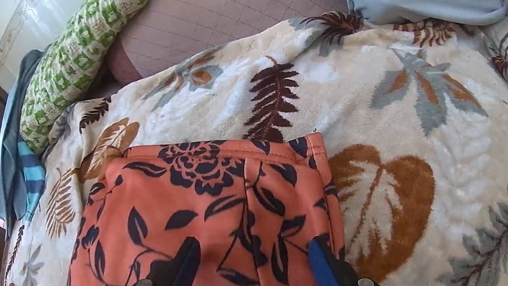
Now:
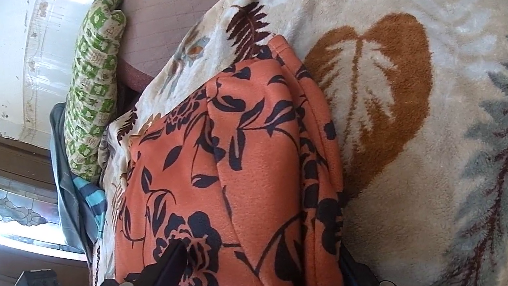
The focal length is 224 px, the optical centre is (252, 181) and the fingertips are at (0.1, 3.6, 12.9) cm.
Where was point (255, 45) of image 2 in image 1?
[277, 114]
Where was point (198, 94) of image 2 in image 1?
[230, 164]
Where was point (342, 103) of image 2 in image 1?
[349, 223]
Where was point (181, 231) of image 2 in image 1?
out of view
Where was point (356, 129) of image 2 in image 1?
[355, 251]
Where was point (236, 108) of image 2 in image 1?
[277, 210]
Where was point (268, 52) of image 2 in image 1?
[303, 146]
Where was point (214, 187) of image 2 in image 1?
out of view
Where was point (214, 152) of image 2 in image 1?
[254, 254]
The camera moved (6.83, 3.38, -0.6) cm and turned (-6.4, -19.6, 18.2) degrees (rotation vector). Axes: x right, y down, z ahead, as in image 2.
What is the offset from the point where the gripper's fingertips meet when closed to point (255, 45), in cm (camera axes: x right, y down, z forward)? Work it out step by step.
In image 1: (277, 114)
Lens distortion: large, but it has little effect on this depth
Without the rotation = (277, 114) rotated by (6.4, 19.6, -18.2) degrees = (332, 60)
Parallax in x = 332 - 255 = 77 px
Pixels from centre = 332 - 252 = 80 px
Depth = (focal length * move right - pixels from centre * move ahead) / parallax = (224 * 6.83 - 80 * (-0.6)) / 77 = (1529.92 - (-48)) / 77 = 1577.92 / 77 = 20.5 cm
Right of the camera: about 0.3 cm
Down from the camera: about -14.3 cm
From the fingertips = (right, down, depth) - fingertips = (0.3, -14.3, 20.5) - (0.1, 3.6, 12.9) = (0.2, -17.9, 7.6) cm
Would closing now pinch that exact spot? no
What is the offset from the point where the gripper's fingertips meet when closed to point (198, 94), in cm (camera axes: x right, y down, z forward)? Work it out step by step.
In image 1: (230, 164)
Lens distortion: small
Without the rotation = (230, 164) rotated by (6.4, 19.6, -18.2) degrees = (298, 134)
Parallax in x = 298 - 198 = 100 px
Pixels from centre = 298 - 252 = 46 px
Depth = (focal length * move right - pixels from centre * move ahead) / parallax = (224 * 6.83 - 46 * (-0.6)) / 100 = (1529.92 - (-27.6)) / 100 = 1557.52 / 100 = 15.6 cm
Right of the camera: about -4.1 cm
Down from the camera: about -6.5 cm
From the fingertips = (right, down, depth) - fingertips = (-4.1, -6.5, 15.6) - (0.1, 3.6, 12.9) = (-4.2, -10.1, 2.7) cm
Would closing now pinch that exact spot? no
